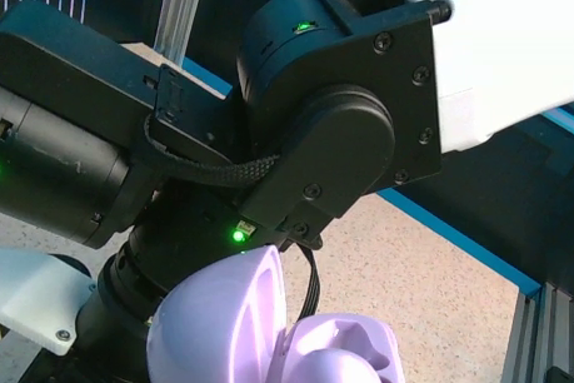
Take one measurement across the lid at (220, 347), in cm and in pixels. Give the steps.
Real size ≈ 1.8 cm
Edges: (148, 334), (271, 357)
Size in pixels = sqrt((271 - 148)^2 + (357 - 334)^2) = 125 px
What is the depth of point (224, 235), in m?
0.184
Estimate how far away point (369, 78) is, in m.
0.150
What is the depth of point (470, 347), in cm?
53.1
